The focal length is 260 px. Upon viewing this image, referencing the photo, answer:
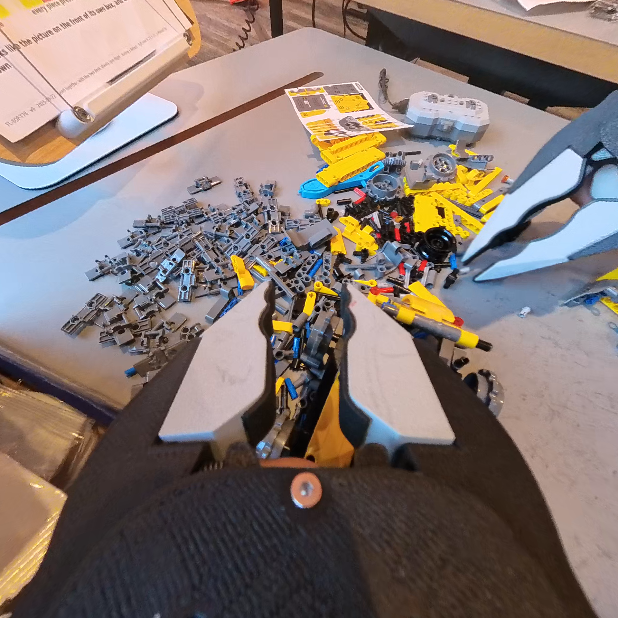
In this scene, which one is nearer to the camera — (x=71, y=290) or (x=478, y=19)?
(x=71, y=290)

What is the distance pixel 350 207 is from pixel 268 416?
0.255 m

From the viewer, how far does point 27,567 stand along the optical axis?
0.301 feet

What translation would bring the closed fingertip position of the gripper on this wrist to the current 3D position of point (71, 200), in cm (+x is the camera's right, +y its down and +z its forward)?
(-25.9, -10.3, 13.0)

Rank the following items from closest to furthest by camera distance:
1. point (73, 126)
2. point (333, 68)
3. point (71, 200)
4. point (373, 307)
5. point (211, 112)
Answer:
point (373, 307), point (73, 126), point (71, 200), point (211, 112), point (333, 68)

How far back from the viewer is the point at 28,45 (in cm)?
20.9

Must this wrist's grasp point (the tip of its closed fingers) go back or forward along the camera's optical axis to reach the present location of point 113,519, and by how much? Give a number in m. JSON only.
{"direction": "back", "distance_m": 0.103}

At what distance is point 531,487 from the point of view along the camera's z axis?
5.4 cm

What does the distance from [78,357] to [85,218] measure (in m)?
0.160

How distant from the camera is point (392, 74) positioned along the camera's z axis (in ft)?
1.497

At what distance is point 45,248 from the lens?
25.0cm

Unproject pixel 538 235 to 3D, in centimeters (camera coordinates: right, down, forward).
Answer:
(24.8, -7.9, 28.0)

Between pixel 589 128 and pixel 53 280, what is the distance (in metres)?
0.434

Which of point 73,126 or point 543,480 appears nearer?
point 543,480

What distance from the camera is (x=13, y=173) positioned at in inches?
11.60

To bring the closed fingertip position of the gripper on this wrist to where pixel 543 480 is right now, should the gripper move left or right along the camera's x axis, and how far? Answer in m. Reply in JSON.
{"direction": "right", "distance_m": 0.155}

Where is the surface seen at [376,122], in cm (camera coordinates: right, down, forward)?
(9.5, -26.2, 36.4)

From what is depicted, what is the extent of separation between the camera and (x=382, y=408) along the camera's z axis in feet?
0.227

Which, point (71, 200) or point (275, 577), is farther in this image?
point (71, 200)

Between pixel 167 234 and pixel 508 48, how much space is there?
560 mm

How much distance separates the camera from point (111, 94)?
24.3 cm

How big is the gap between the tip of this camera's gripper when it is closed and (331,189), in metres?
0.189

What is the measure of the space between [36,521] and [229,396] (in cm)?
10.3

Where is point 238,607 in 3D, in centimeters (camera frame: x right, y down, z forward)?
(-1.0, 4.3, 3.7)

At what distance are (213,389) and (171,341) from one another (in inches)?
5.97

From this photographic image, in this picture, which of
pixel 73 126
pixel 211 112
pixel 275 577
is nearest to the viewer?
pixel 275 577

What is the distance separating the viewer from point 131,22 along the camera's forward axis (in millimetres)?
272
